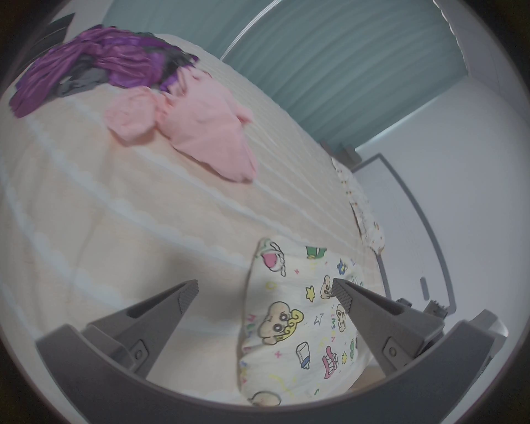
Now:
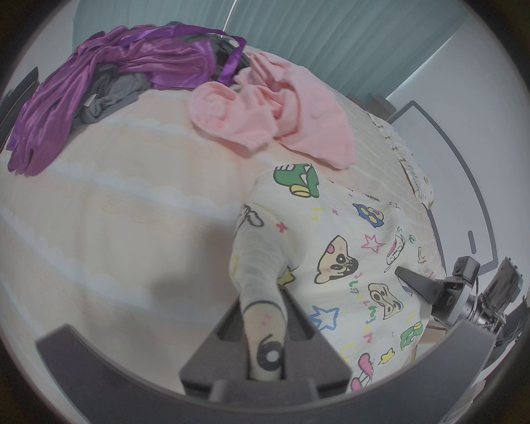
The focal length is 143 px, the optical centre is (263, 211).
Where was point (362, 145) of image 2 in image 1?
[297, 175]
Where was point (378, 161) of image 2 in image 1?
[313, 194]
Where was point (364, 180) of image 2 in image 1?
[271, 202]
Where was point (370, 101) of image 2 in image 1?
[340, 150]
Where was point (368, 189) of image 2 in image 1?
[271, 211]
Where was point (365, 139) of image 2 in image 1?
[307, 173]
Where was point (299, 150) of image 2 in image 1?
[183, 151]
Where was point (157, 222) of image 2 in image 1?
[47, 171]
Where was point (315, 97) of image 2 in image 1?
[205, 103]
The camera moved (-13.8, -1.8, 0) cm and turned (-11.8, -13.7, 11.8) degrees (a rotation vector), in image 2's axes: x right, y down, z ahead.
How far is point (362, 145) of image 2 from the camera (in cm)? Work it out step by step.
Match in image 1: (297, 175)
Lens distortion: too large to triangulate
Depth ≈ 36.1 cm
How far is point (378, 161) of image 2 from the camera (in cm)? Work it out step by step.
Match in image 1: (313, 194)
Lens distortion: too large to triangulate
Depth ≈ 37.3 cm
